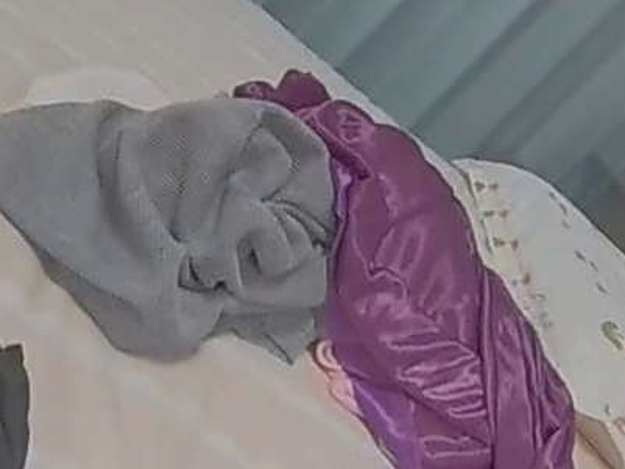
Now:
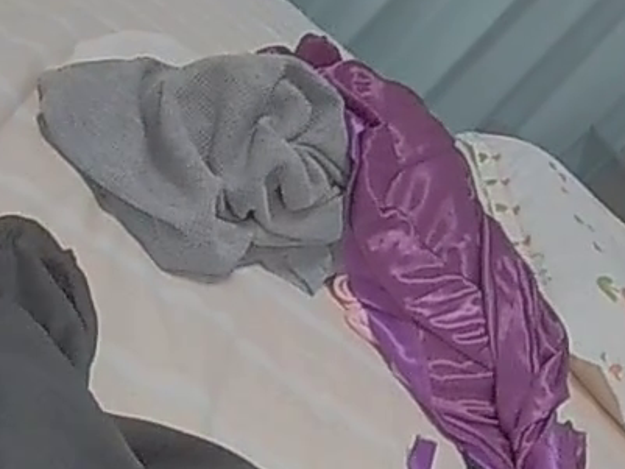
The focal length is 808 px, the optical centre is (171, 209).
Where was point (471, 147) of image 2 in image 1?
[467, 180]
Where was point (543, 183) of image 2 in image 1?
[542, 216]
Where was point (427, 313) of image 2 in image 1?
[420, 385]
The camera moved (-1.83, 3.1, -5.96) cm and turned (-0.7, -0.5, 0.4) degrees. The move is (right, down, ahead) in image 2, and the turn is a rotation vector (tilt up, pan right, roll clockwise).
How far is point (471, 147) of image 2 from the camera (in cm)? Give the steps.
Same point in image 1: (467, 180)
Lens distortion: too large to triangulate
Depth by eye ≈ 133.9 cm
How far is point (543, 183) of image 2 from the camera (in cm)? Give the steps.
Same point in image 1: (542, 216)
Lens distortion: too large to triangulate
Depth by eye ≈ 115.1 cm
